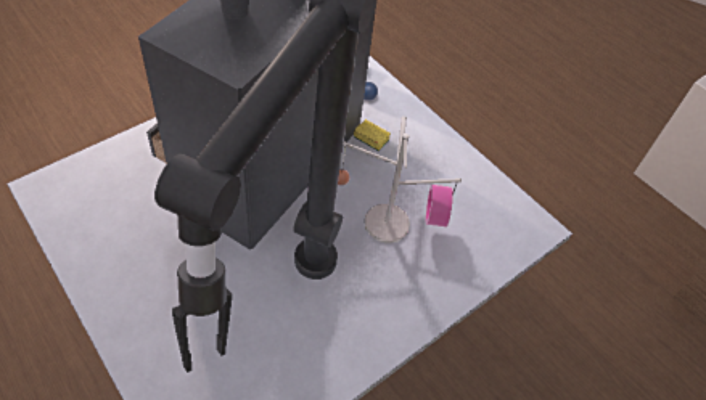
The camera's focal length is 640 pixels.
Can you tell me which is farther away, the sponge at 372,135 or the spot at pixel 324,360?
(a) the spot at pixel 324,360 (b) the sponge at 372,135
-> b
Guess how far the spot at pixel 386,220 is from the lens.
(a) 0.41m (b) 1.64m (c) 3.28m (d) 0.82m
-> b
From the camera, how far is the spot at pixel 359,119?
(a) 1.82m (b) 0.86m
-> a
